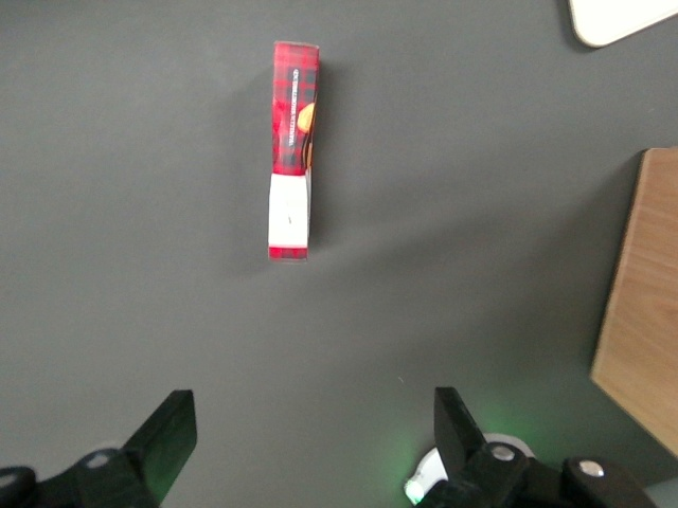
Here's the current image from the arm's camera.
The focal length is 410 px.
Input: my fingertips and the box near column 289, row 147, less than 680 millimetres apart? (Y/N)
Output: Y
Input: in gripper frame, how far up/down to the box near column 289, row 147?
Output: up: 120 millimetres
